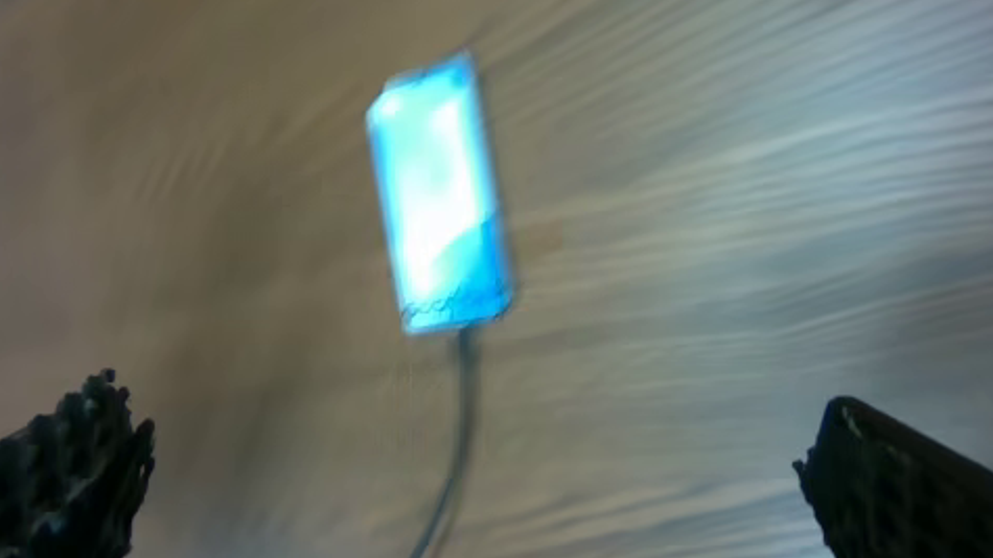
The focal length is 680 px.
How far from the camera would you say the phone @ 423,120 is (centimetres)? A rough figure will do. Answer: 44 cm.
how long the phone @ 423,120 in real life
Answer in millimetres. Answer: 167 mm end to end.
